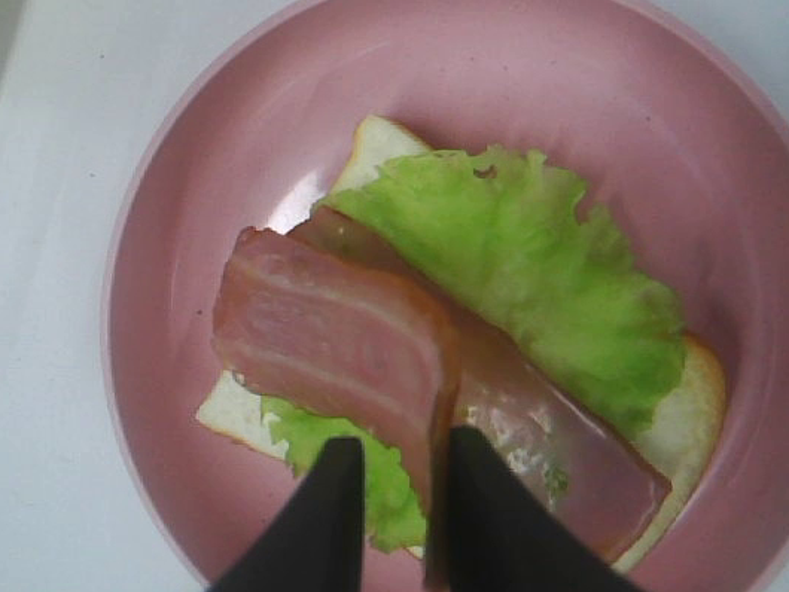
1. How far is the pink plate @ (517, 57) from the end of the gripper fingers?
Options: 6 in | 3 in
6 in
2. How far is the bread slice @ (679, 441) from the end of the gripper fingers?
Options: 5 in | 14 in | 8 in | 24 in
5 in
